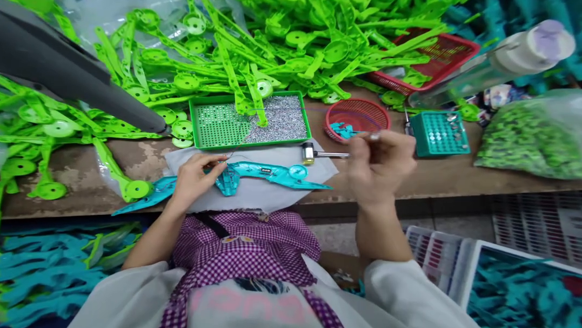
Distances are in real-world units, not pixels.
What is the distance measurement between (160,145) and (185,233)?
0.283m

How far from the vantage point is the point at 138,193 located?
0.902 feet

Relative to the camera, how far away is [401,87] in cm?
47.4

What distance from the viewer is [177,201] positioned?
247 millimetres

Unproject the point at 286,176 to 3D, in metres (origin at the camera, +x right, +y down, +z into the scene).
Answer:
(-0.013, 0.038, 0.383)

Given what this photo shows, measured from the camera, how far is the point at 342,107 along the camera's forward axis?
1.477 ft

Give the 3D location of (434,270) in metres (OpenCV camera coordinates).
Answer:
(0.672, 0.689, 1.019)

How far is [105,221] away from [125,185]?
57.5 centimetres

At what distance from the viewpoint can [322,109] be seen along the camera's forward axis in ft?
1.483

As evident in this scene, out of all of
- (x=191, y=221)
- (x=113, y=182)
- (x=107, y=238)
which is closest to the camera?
(x=113, y=182)

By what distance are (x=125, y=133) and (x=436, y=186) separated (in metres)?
0.734

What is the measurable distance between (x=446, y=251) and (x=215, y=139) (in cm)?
125.9

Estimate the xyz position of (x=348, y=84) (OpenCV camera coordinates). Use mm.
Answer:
(135, -267, 488)

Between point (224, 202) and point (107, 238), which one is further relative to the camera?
point (107, 238)

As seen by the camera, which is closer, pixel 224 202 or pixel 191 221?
pixel 224 202

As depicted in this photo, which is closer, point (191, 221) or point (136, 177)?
point (136, 177)

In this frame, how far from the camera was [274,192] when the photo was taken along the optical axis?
0.370m

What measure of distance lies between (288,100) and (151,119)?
295 mm

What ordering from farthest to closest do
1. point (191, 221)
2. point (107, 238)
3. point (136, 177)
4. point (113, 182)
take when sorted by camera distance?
point (107, 238) → point (191, 221) → point (136, 177) → point (113, 182)

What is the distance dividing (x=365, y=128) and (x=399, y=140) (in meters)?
0.294

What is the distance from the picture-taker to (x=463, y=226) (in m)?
1.535

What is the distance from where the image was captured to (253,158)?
37.3 centimetres

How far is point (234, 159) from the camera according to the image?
35.8cm
